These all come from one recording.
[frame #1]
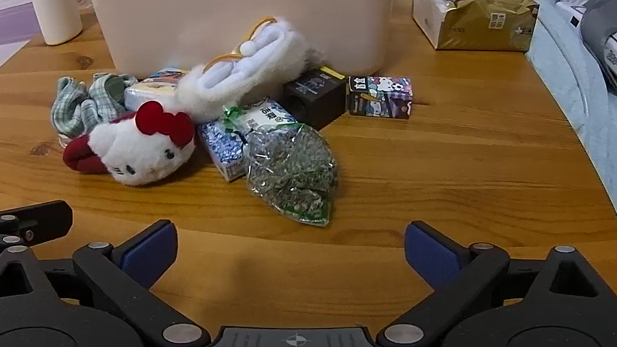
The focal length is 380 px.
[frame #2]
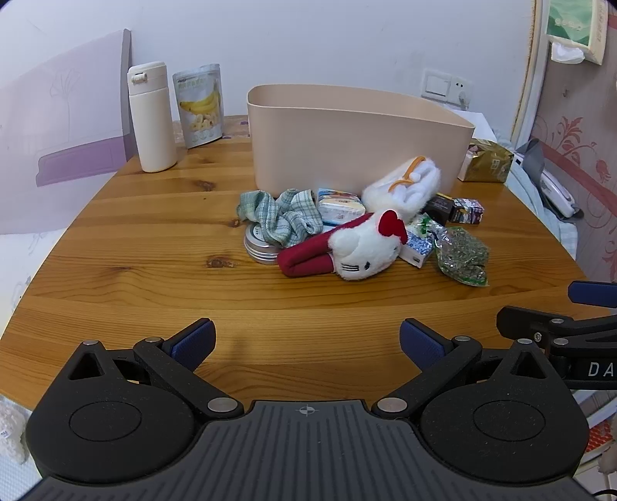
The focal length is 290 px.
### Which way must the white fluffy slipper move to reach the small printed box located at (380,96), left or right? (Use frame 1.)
right

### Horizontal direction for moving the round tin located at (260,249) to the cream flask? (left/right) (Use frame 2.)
left

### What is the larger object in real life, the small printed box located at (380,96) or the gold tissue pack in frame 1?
gold tissue pack

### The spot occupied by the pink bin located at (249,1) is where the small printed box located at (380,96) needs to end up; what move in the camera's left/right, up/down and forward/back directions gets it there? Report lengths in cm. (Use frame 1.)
left: 10.2, then up: 7.4, then back: 1.2

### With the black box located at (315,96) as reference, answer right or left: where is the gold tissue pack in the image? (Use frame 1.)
right

